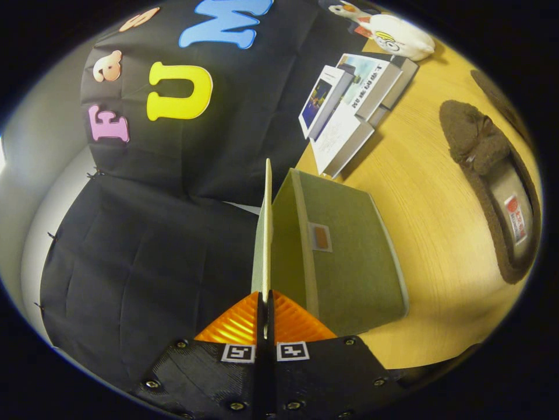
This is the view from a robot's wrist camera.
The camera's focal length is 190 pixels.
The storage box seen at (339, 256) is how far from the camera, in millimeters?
Depth: 216 mm.
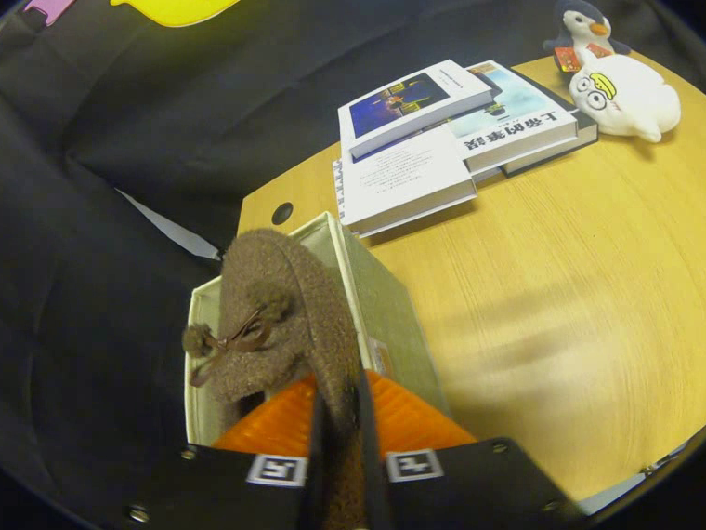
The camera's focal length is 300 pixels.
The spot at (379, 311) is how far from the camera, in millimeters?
Depth: 229 mm.
